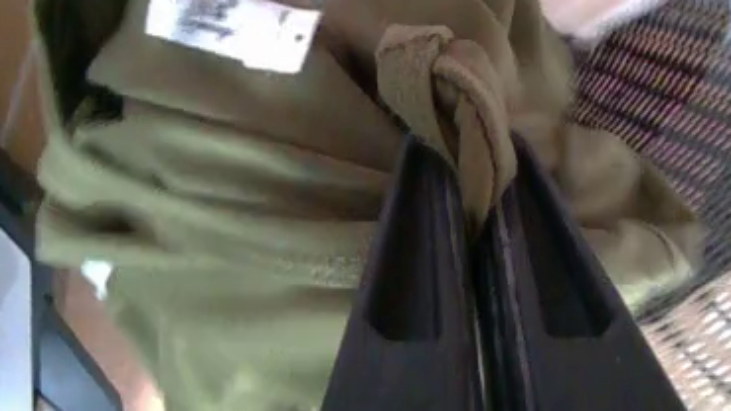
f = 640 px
What distance is the spot at pixel (366, 196) from the camera at in cm? 14.7 cm
What distance separates the spot at pixel (726, 392) from the spot at pixel (366, 196) in cm? 31.6 cm
What's the z-distance of the spot at pixel (4, 309) from the camera in cm? 38.2 cm
